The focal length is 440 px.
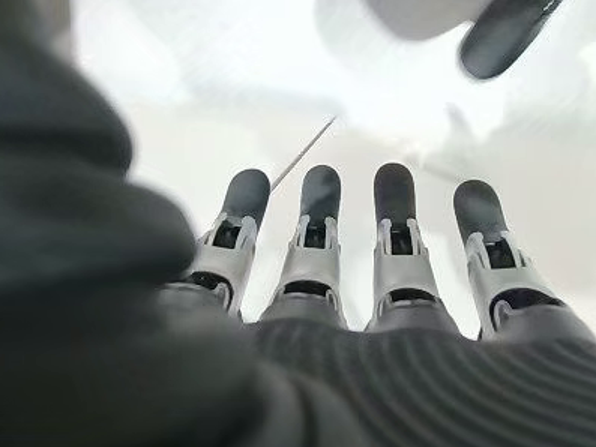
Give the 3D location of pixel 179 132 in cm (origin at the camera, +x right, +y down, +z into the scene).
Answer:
(-12.1, -9.3, 45.6)

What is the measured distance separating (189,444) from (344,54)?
21.85 inches

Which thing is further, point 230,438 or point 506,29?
point 506,29

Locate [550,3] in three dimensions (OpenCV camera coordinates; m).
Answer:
(0.273, -0.238, 0.454)

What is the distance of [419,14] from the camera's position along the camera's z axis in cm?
51.2

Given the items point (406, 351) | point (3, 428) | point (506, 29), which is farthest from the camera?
point (506, 29)

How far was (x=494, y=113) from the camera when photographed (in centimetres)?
53.7

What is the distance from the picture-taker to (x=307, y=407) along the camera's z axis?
0.190ft

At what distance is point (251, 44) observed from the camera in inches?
22.38

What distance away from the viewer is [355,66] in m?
0.55

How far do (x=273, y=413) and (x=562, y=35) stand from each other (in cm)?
58.5

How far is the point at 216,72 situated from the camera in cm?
59.2

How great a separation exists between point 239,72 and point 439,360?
574mm

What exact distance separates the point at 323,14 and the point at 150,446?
0.56m

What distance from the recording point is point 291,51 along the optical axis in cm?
56.1

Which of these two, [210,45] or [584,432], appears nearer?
[584,432]

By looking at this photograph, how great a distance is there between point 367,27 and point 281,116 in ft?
0.51

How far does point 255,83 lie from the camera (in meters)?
0.59

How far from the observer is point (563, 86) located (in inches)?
20.08

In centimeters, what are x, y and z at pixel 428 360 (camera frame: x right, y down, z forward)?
(1.9, 2.0, 6.5)

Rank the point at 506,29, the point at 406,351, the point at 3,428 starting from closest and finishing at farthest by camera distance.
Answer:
the point at 3,428 < the point at 406,351 < the point at 506,29

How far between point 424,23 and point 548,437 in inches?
21.49
